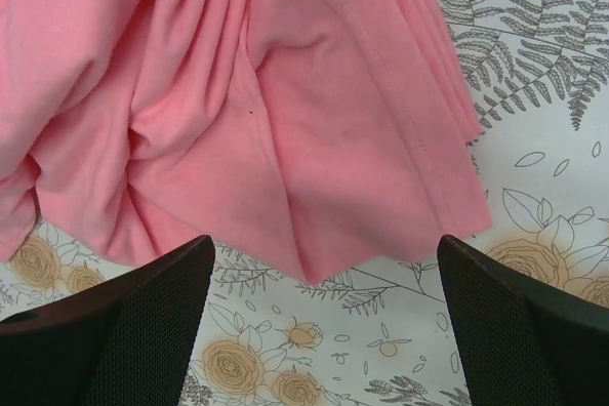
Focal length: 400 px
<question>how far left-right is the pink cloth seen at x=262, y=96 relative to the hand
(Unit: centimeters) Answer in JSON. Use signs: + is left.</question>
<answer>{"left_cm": 3.0}</answer>
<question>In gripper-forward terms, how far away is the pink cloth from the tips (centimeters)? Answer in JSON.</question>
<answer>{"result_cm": 7.4}</answer>
